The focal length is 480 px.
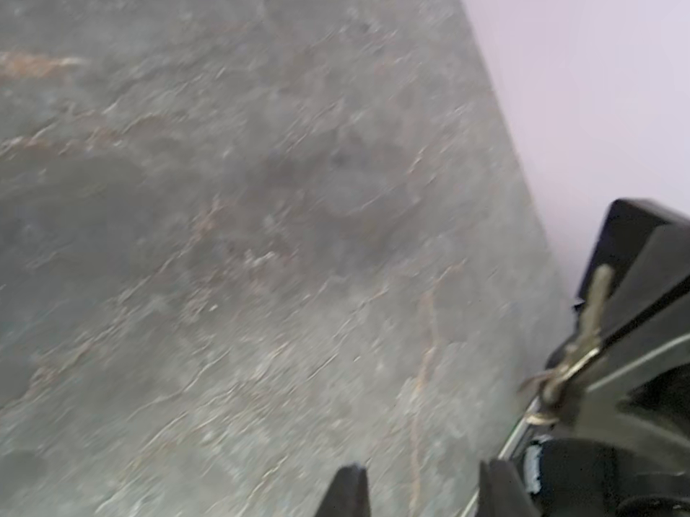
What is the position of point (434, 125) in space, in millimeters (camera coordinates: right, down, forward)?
(91, -124, 464)

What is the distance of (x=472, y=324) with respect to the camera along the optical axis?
0.42 metres

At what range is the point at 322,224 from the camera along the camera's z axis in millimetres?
319

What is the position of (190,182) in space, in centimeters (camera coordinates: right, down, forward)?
(-7.6, -3.8, 25.9)

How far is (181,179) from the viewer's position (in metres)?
0.26

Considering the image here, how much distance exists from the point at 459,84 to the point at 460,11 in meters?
0.13

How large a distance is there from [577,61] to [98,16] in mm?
557

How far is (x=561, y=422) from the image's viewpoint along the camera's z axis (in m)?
0.12

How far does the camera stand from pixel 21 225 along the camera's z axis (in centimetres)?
20.5

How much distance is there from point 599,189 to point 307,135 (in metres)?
0.46

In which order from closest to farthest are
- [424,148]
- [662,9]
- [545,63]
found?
[424,148]
[662,9]
[545,63]

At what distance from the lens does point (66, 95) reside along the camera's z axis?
227mm

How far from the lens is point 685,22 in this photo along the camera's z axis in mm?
508

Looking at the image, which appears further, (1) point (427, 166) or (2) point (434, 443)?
(1) point (427, 166)

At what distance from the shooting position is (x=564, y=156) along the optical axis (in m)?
0.62

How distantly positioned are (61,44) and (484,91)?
0.48 meters

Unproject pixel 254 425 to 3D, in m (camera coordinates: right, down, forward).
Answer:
(-0.041, 0.074, 0.252)

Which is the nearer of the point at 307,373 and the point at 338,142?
the point at 307,373

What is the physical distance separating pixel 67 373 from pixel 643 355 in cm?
19.9

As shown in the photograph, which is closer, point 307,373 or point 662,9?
point 307,373

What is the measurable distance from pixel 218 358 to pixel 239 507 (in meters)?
0.06

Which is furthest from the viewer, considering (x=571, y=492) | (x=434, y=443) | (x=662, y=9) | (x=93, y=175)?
(x=662, y=9)

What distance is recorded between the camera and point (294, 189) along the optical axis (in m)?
0.31
